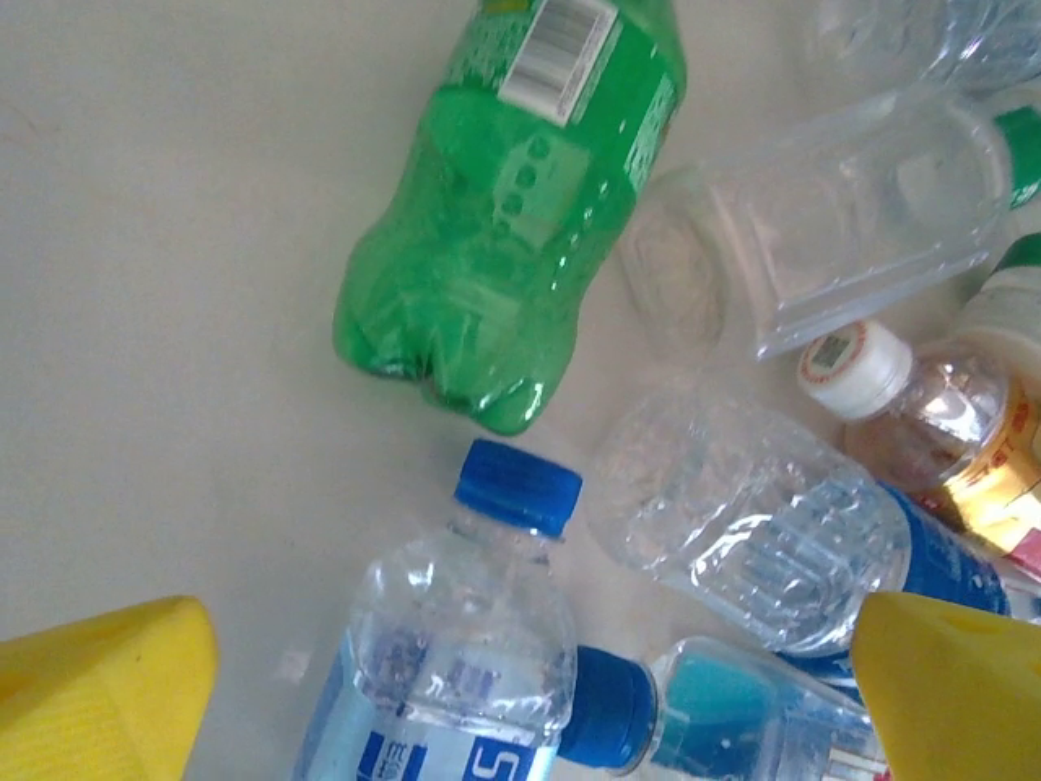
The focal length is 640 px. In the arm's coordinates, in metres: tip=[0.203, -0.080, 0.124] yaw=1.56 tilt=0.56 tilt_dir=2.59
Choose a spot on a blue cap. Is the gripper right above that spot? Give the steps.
Blue cap: at (508, 484)
Going straight down, the gripper lands at: (425, 512)
Error right in the picture ~ 0.016 m
Error up in the picture ~ 0.011 m
Picture right, in the arm's axes = (cos(yaw), sin(yaw)) = (cos(1.56), sin(1.56)) = (0.011, 1.000)
Picture up, in the arm's axes = (-sin(yaw), cos(yaw)) = (-1.000, 0.011)
Move = error right * picture right + error up * picture up = 0.016 * (0.011, 1.000) + 0.011 * (-1.000, 0.011) = (-0.011, 0.016) m
New position = tip + move = (0.203, -0.080) + (-0.011, 0.016) = (0.192, -0.064) m
Length of the move = sqrt((-0.011)**2 + 0.016**2) = 0.019 m
Lined up (within 0.02 m)? 0.019 < 0.02, so yes
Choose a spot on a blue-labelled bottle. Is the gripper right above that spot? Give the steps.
Blue-labelled bottle: at (449, 684)
Going straight down, the gripper lands at: (425, 512)
Error right in the picture ~ -0.002 m
Error up in the picture ~ -0.033 m
Picture right, in the arm's axes = (cos(yaw), sin(yaw)) = (cos(1.56), sin(1.56)) = (0.011, 1.000)
Picture up, in the arm's axes = (-sin(yaw), cos(yaw)) = (-1.000, 0.011)
Move = error right * picture right + error up * picture up = -0.002 * (0.011, 1.000) + (-0.033) * (-1.000, 0.011) = (0.033, -0.002) m
New position = tip + move = (0.203, -0.080) + (0.033, -0.002) = (0.236, -0.082) m
Length of the move = sqrt(0.033**2 + (-0.002)**2) = 0.033 m
Lined up (within 0.02 m)? 0.033 >= 0.02, so no
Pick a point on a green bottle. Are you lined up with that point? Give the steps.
Green bottle: at (544, 122)
Going straight down, the gripper lands at: (425, 512)
Error right in the picture ~ 0.018 m
Error up in the picture ~ 0.095 m
Picture right, in the arm's axes = (cos(yaw), sin(yaw)) = (cos(1.56), sin(1.56)) = (0.011, 1.000)
Picture up, in the arm's axes = (-sin(yaw), cos(yaw)) = (-1.000, 0.011)
Move = error right * picture right + error up * picture up = 0.018 * (0.011, 1.000) + 0.095 * (-1.000, 0.011) = (-0.095, 0.019) m
New position = tip + move = (0.203, -0.080) + (-0.095, 0.019) = (0.108, -0.061) m
Length of the move = sqrt((-0.095)**2 + 0.019**2) = 0.097 m
Lined up (within 0.02 m)? 0.097 >= 0.02, so no
